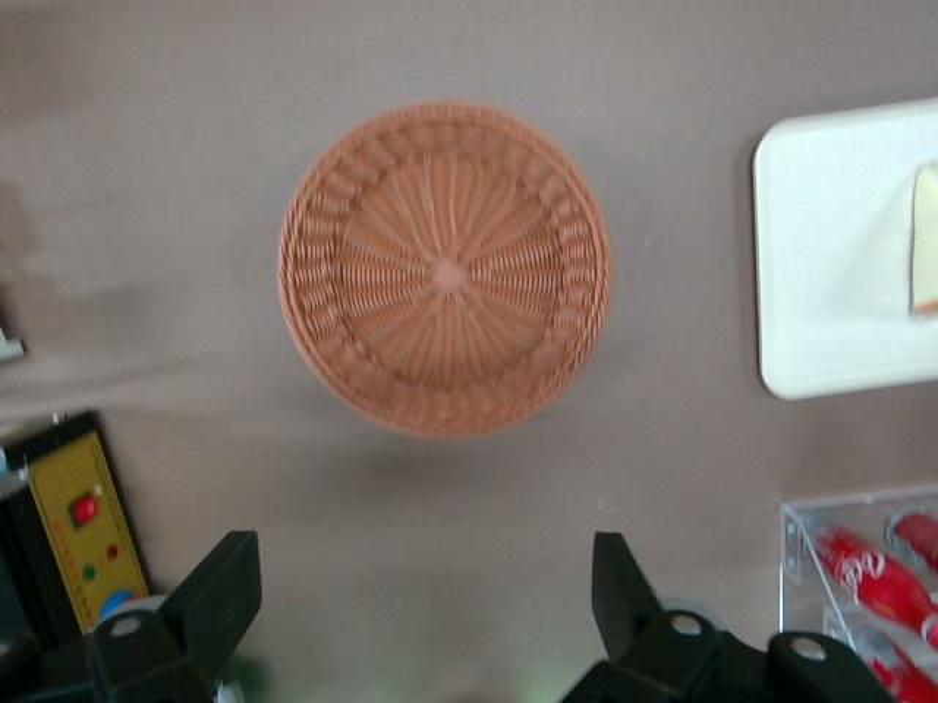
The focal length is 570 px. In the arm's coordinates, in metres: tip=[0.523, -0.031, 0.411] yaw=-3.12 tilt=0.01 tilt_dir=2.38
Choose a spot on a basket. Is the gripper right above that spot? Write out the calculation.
Basket: at (444, 270)
Going straight down, the gripper lands at: (456, 343)
Offset right in the picture ≈ -0.009 m
Offset up in the picture ≈ 0.071 m
Picture right, in the arm's axes = (cos(yaw), sin(yaw)) = (cos(-3.12), sin(-3.12)) = (-1.000, -0.022)
Picture up, in the arm's axes = (-sin(yaw), cos(yaw)) = (0.022, -1.000)
Move = offset right × picture right + offset up × picture up = -0.009 × (-1.000, -0.022) + 0.071 × (0.022, -1.000) = (0.011, -0.071) m
Target = tip + move = (0.523, -0.031) + (0.011, -0.071) = (0.534, -0.102) m
Distance to move = √(0.011² + (-0.071)²) = 0.072 m
Lined up (within 0.02 m)? 0.072 ≥ 0.02, so no
